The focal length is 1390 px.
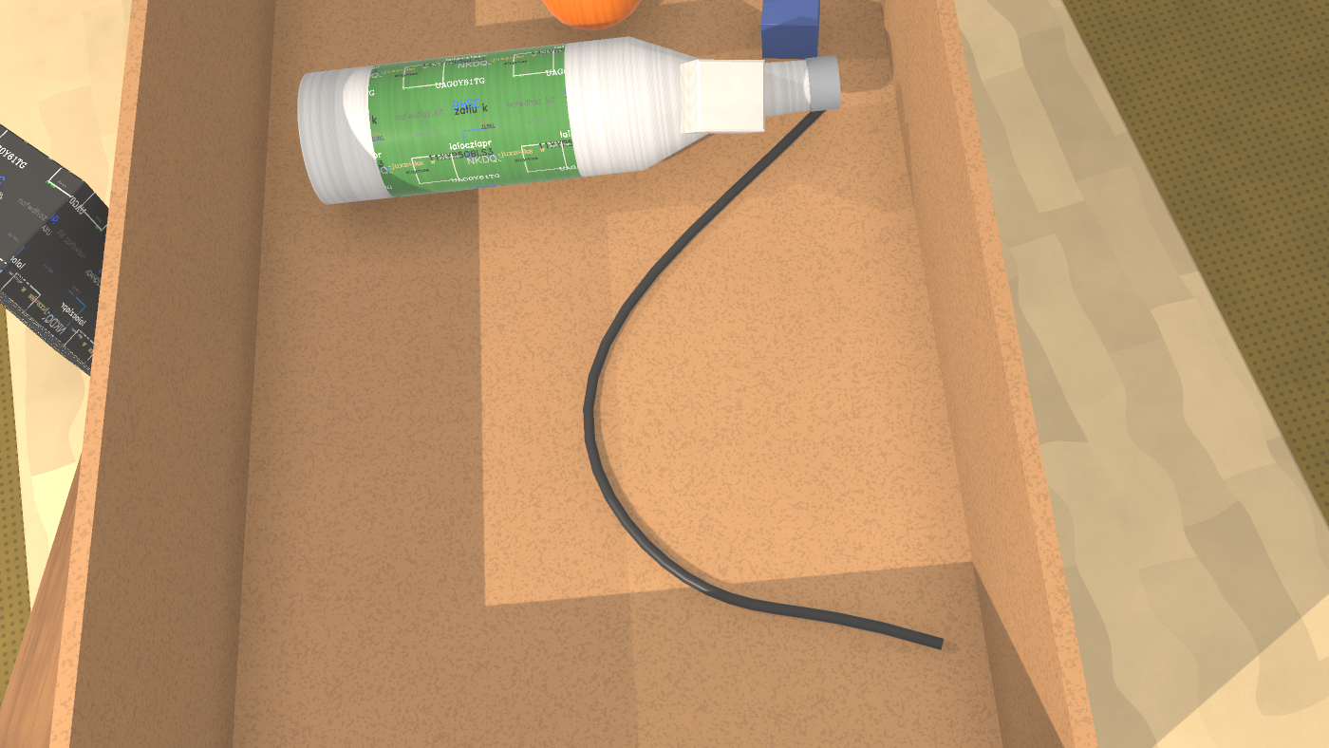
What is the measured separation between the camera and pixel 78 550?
1.890 ft

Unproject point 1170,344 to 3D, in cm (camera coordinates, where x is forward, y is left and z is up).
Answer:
(75.3, -27.5, 1.6)

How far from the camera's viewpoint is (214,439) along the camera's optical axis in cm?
72.2

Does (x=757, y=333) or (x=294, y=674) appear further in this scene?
(x=757, y=333)

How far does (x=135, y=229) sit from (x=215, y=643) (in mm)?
210

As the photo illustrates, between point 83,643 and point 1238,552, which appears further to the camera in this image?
point 1238,552

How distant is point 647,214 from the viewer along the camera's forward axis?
2.658 feet

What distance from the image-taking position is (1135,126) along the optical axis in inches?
67.56

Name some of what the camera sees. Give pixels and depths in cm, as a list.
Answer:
- bottle (514, 117): 76.3 cm

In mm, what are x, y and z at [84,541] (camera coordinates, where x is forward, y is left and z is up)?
(577, 242, -70)

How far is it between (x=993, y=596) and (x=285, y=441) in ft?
1.280

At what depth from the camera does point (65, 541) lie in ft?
2.503

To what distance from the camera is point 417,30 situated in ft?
2.886

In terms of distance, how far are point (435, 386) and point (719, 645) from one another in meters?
0.216

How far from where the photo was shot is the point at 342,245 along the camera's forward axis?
32.30 inches

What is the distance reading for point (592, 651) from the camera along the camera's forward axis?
70.9 centimetres

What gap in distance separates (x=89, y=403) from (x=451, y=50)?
1.191 ft

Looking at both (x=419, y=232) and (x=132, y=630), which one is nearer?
(x=132, y=630)
